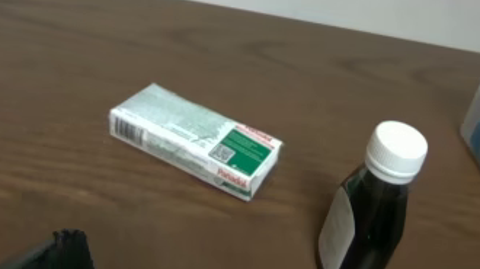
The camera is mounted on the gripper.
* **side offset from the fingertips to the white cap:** 0.05 m to the right.
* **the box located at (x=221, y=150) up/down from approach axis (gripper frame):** 0.12 m down.
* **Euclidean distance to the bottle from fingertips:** 0.18 m.
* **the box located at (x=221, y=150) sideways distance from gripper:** 0.06 m to the left.
